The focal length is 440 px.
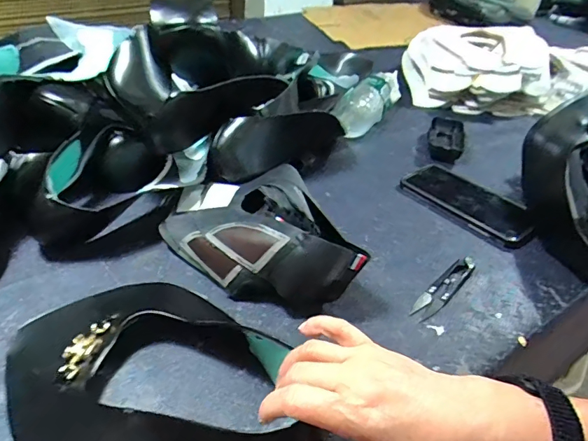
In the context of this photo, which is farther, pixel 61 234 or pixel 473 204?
pixel 473 204

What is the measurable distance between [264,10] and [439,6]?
1.23m

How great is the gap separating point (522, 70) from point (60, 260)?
0.78m

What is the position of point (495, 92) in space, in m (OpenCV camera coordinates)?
(0.359, -0.227, 0.774)

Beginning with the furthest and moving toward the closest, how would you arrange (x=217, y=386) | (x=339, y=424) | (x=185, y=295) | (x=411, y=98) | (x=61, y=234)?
1. (x=411, y=98)
2. (x=61, y=234)
3. (x=185, y=295)
4. (x=217, y=386)
5. (x=339, y=424)

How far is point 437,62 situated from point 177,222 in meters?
0.61

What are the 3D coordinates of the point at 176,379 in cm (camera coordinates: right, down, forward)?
(-9.3, 12.5, 34.4)

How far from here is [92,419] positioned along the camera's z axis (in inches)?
11.85

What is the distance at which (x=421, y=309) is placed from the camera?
0.41 meters

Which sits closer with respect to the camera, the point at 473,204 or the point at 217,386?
the point at 217,386

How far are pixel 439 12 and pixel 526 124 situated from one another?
740 millimetres

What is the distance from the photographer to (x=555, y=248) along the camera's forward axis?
0.48 meters

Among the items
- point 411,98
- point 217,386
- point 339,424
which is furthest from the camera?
point 411,98

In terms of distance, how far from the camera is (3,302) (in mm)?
396

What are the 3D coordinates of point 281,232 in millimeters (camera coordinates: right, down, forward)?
(-11, 11, 388)

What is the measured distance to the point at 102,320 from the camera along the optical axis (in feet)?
1.16

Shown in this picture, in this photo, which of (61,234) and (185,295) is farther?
(61,234)

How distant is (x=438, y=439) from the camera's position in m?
0.23

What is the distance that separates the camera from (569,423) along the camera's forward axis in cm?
25.2

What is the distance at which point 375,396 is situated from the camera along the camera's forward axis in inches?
9.25

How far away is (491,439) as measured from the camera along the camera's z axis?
0.769 ft

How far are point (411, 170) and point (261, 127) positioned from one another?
0.788 ft

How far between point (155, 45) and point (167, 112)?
7.3 centimetres
